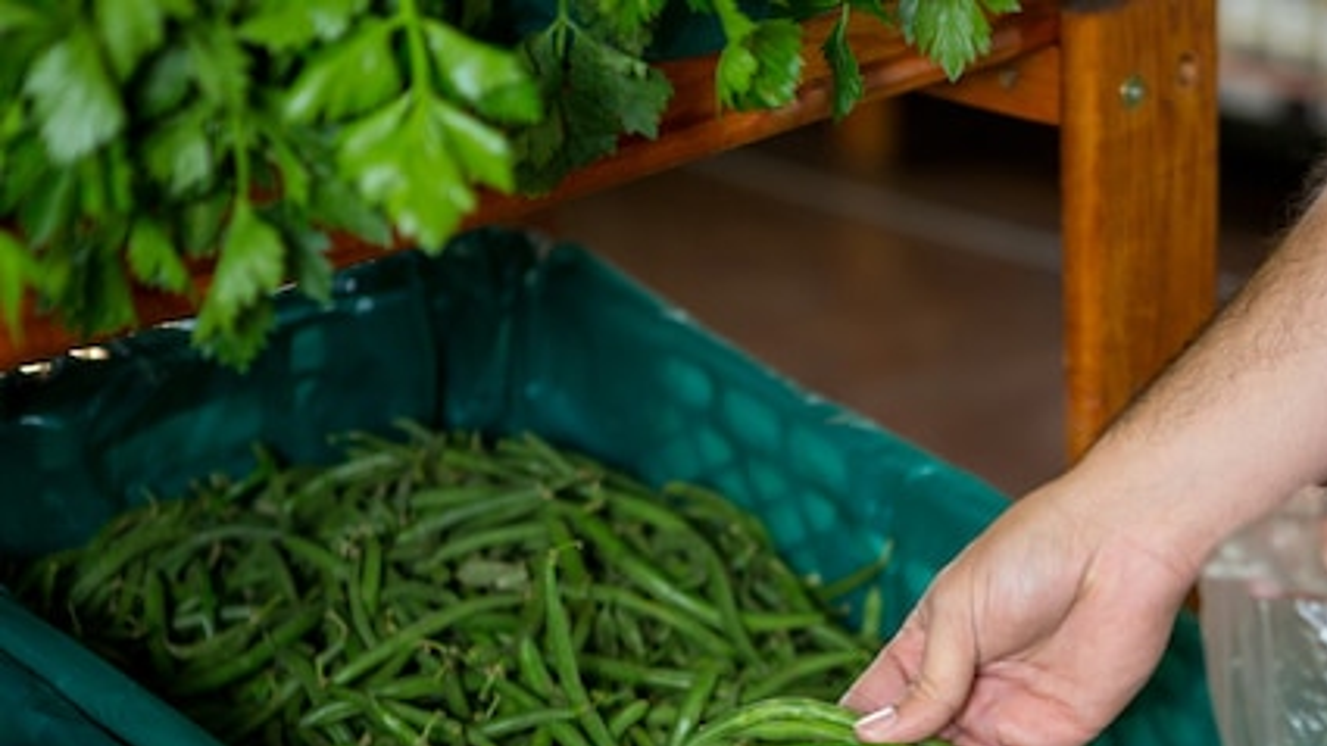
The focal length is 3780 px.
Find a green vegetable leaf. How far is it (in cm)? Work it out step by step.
Position in the image: (407, 173)
Edge pixels: (366, 117), (454, 232)
Size in pixels = sqrt((454 - 366)^2 + (232 - 117)^2) = 145 px
True size ≈ 5.5 cm
Distance = focal length * true size / size in pixels = 3780 * 5.5 / 145 = 143.4 cm
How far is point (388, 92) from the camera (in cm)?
145.7
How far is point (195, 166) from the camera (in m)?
1.46
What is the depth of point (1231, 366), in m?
1.77
